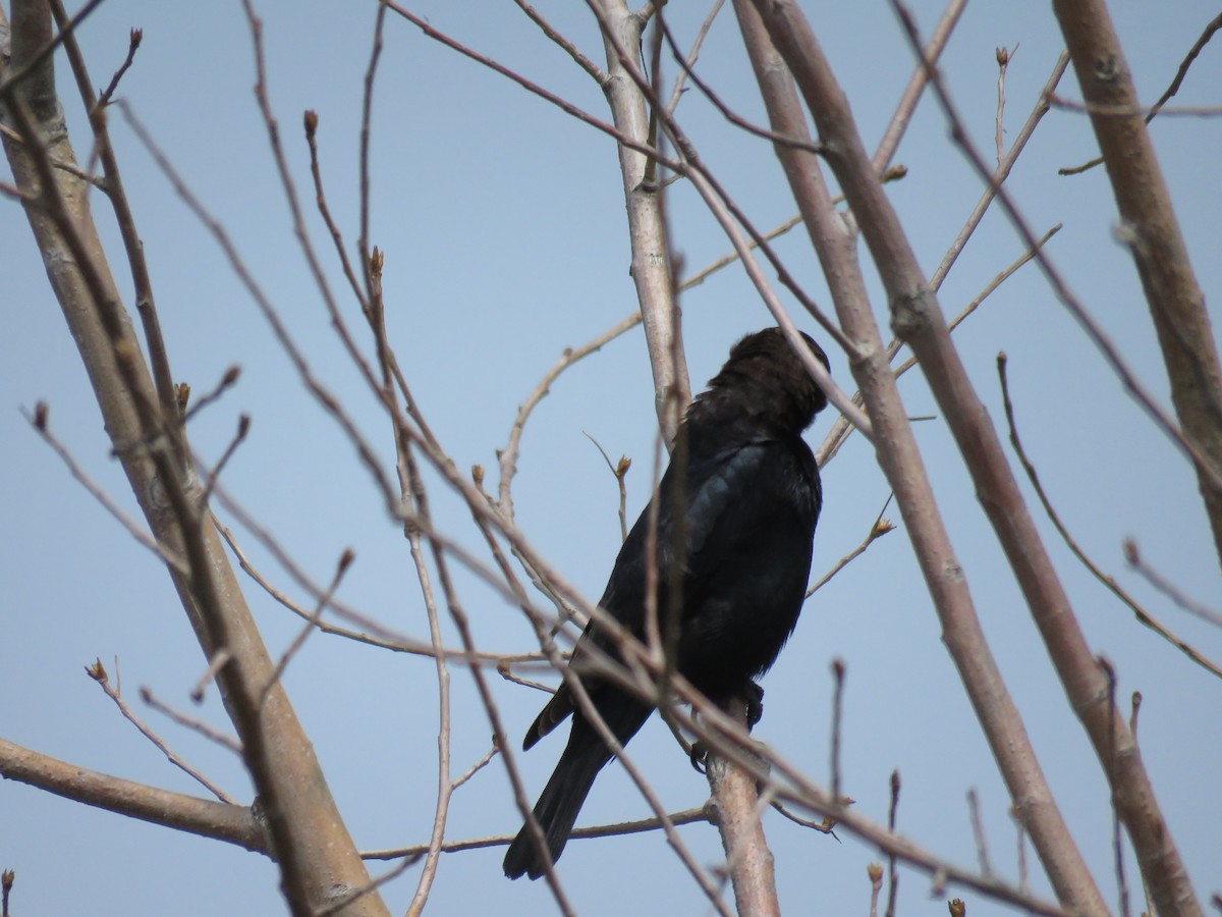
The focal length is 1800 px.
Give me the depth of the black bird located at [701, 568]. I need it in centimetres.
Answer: 53.8 centimetres
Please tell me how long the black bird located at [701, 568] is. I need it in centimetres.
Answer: 18.0 centimetres
